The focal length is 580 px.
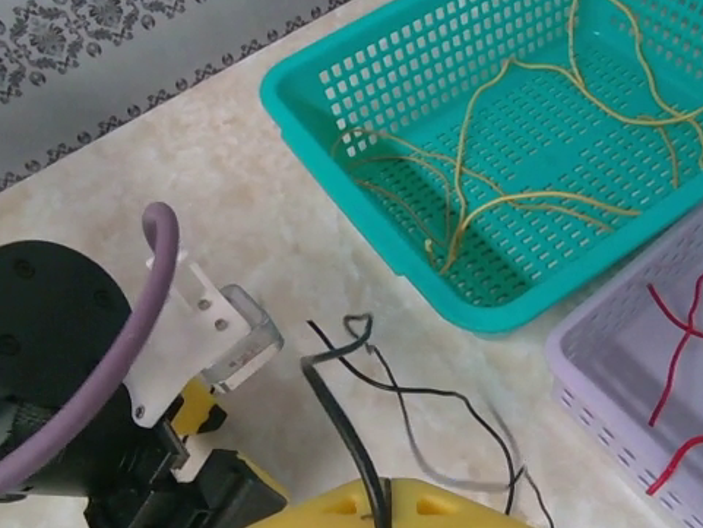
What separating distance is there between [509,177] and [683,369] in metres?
0.192

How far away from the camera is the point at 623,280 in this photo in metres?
0.301

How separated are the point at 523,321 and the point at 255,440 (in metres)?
0.201

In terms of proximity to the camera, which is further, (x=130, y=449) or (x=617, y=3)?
(x=617, y=3)

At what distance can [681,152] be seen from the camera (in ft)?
1.428

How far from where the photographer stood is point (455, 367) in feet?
1.247

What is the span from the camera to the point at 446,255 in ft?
1.397

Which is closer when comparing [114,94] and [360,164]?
[360,164]

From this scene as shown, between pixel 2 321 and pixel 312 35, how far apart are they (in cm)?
49.9

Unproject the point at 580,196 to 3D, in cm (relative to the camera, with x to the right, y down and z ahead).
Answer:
(16.3, -4.8, 40.1)

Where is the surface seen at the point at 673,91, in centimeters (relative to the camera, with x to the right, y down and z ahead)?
(26.9, -14.4, 46.9)

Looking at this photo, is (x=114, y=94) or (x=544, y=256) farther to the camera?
(x=114, y=94)

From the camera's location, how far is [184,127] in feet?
1.845

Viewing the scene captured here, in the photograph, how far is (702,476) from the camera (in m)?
0.314

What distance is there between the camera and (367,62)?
44.0cm

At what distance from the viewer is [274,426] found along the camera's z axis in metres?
0.382

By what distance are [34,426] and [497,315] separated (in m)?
0.199

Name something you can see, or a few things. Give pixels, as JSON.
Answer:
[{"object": "thin black cable", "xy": [350, 436]}]
